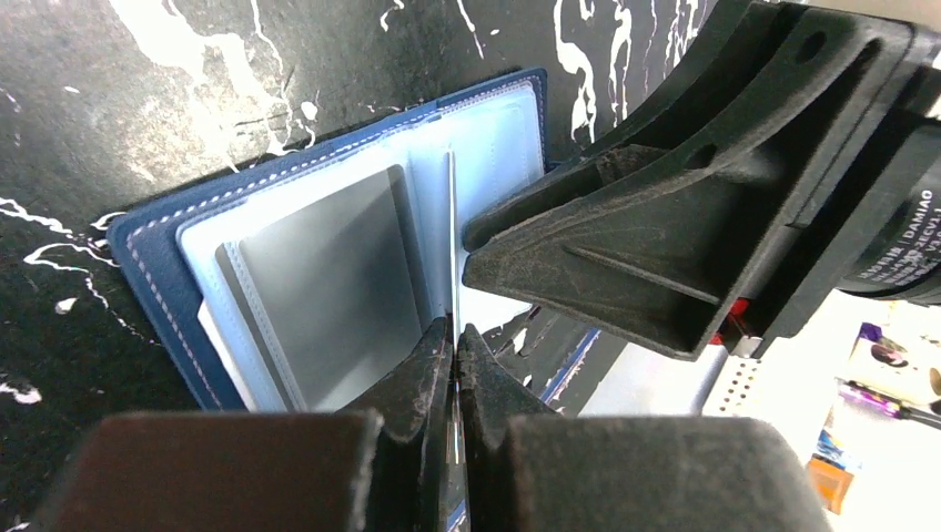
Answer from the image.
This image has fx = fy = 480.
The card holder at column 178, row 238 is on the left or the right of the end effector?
left

